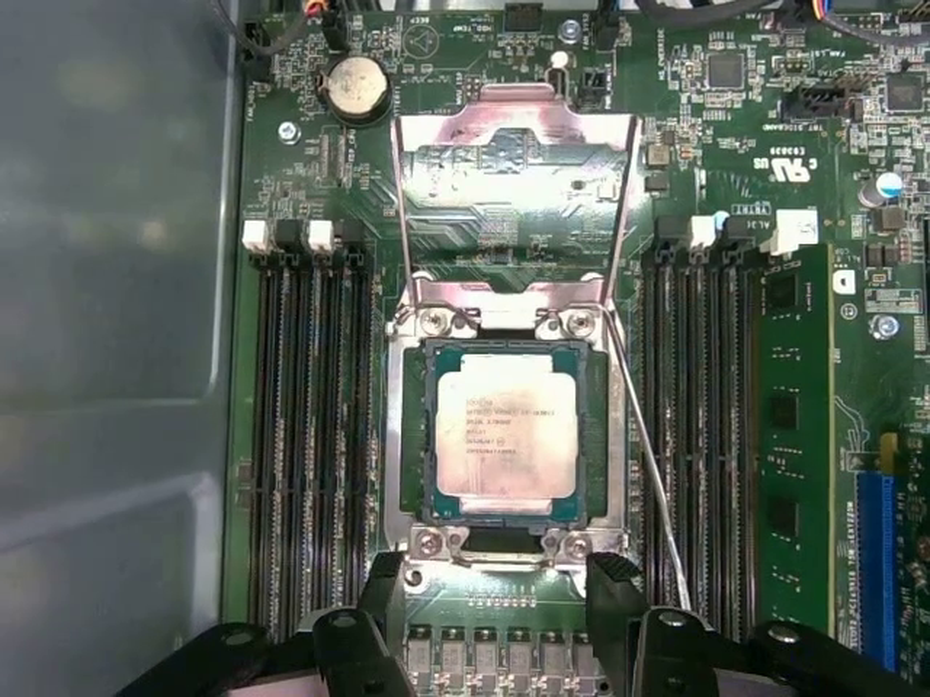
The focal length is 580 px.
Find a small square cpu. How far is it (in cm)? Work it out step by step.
Location: (504, 402)
Edges: (506, 341), (506, 524)
Apparent size = 524 - 341 = 183 px
Actual size ~ 5.7 cm
Depth = focal length * actual size / apparent size = 580 * 5.7 / 183 = 18.1 cm
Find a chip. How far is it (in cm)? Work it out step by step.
Location: (724, 66)
Edges: (725, 53), (725, 89)
Apparent size = 89 - 53 = 36 px
Actual size ~ 1.2 cm
Depth = focal length * actual size / apparent size = 580 * 1.2 / 36 = 19.3 cm
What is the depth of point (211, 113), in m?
0.18
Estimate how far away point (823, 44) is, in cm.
19.0
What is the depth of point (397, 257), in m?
0.19
